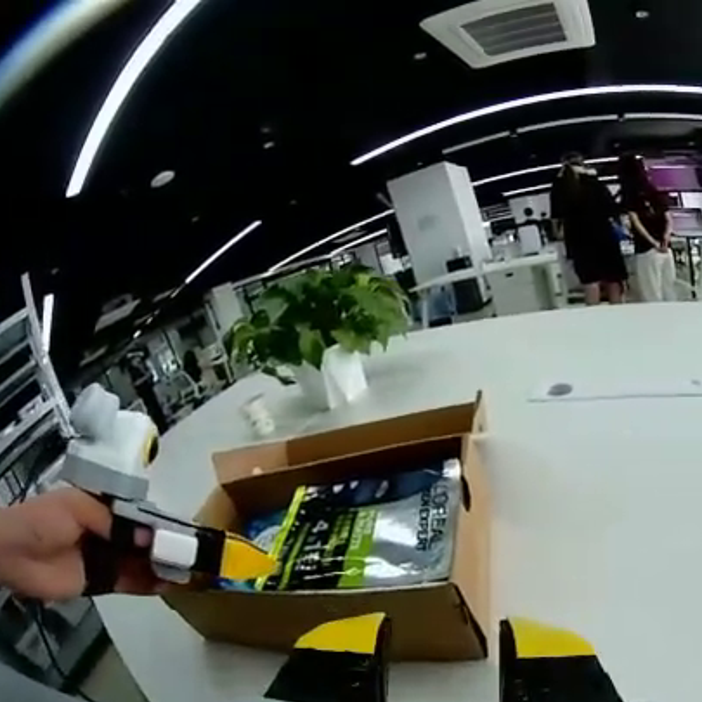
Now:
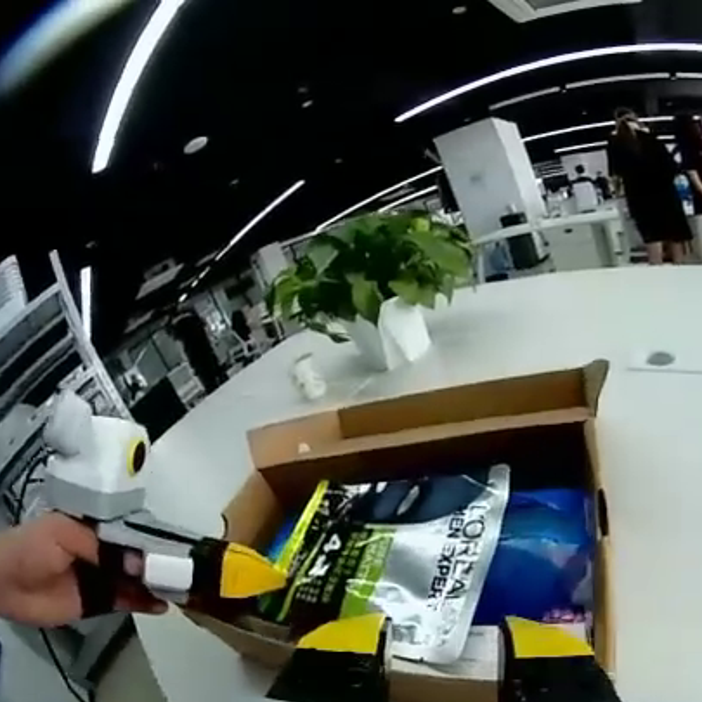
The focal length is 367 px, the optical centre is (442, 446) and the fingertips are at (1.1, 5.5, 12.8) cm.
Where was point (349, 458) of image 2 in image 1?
[295, 472]
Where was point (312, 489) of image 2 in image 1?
[292, 490]
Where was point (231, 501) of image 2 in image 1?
[199, 510]
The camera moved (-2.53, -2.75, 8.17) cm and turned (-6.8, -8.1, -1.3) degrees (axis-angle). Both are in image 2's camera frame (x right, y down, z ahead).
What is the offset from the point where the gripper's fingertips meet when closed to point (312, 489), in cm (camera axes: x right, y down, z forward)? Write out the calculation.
In image 1: (292, 490)
Lens distortion: too large to triangulate
Depth by eye ~ 31.3 cm
Right of the camera ~ -11.6 cm
Down from the camera ~ 3.9 cm
Offset = (right, down, depth) - fingertips = (-11.6, 3.9, 31.3) - (1.1, 5.5, 12.8) = (-12.7, -1.6, 18.5) cm
Is that point where the fingertips would close? no
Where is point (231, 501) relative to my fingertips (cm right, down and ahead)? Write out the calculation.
In image 1: (199, 510)
Lens distortion: too large to triangulate
Depth by eye ~ 28.3 cm
Right of the camera ~ -18.7 cm
Down from the camera ~ 4.9 cm
Offset = (right, down, depth) - fingertips = (-18.7, 4.9, 28.3) - (1.1, 5.5, 12.8) = (-19.8, -0.6, 15.5) cm
Is that point where the fingertips would close? no
